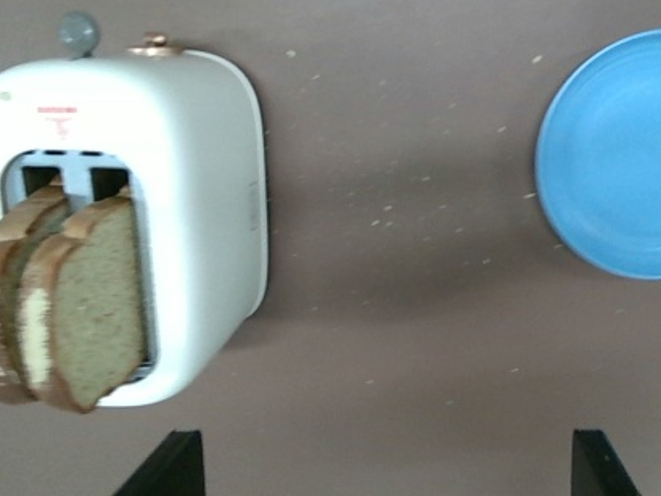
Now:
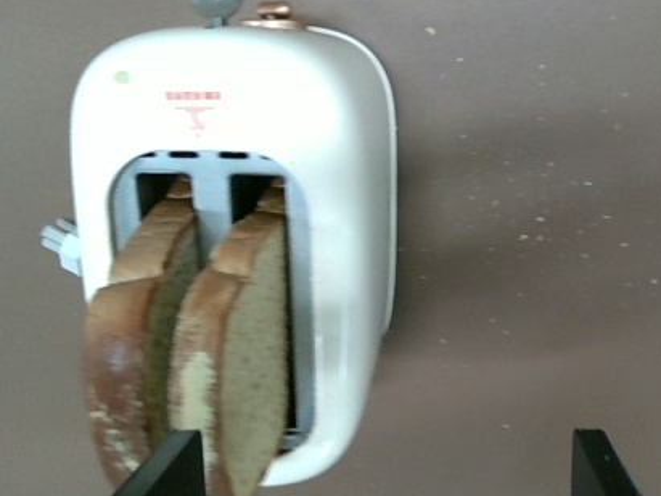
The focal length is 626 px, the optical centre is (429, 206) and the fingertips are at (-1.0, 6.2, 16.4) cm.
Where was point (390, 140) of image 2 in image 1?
[256, 143]
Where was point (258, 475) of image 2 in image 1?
[104, 388]
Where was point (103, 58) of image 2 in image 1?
out of view
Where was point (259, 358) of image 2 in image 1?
[102, 301]
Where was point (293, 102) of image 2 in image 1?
[131, 115]
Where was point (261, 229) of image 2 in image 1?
[108, 207]
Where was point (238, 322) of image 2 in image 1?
[74, 271]
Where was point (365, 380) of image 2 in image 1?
[214, 330]
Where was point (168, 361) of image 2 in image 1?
[17, 295]
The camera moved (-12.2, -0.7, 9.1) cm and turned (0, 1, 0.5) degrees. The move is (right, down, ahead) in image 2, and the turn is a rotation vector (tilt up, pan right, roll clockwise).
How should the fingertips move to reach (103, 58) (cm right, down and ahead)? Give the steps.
Same point in image 1: out of view, so can't triangulate
Depth by eye ≈ 26.1 cm
Right of the camera = (x − centre x) × depth / focal length = (103 − 429) × 26.1 / 626 = -13.6 cm
Down from the camera = (y − centre y) × depth / focal length = (58 − 206) × 26.1 / 626 = -6.2 cm
From the fingertips = (right, down, depth) − fingertips = (-13.6, -6.2, 26.1) − (-1.0, 6.2, 16.4) = (-12.6, -12.4, 9.7) cm
If I closed now, would that point be between the fingertips? no
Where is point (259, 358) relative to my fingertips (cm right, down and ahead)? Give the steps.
Same point in image 1: (102, 301)
Lens distortion: small
Corrected for the turn = (102, 301) rotated by (0, -1, -0.5) degrees = (89, 305)
Shift in x = 89 − 259 = -170 px
Pixels from centre = 89 − 429 = -340 px
Depth = (focal length × move right − pixels from centre × move ahead) / shift = (626 × (-12.2) − (-340) × 9.1) / (-170) = (-7637.2 − (-3094)) / (-170) = -4543.2 / (-170) = 26.7 cm
Right of the camera = (x − centre x) × depth / focal length = (259 − 429) × 26.7 / 626 = -7.3 cm
Down from the camera = (y − centre y) × depth / focal length = (358 − 206) × 26.7 / 626 = 6.5 cm
From the fingertips = (right, down, depth) − fingertips = (-7.3, 6.5, 26.7) − (-1.0, 6.2, 16.4) = (-6.3, 0.3, 10.3) cm
If I closed now, would that point be between the fingertips? no
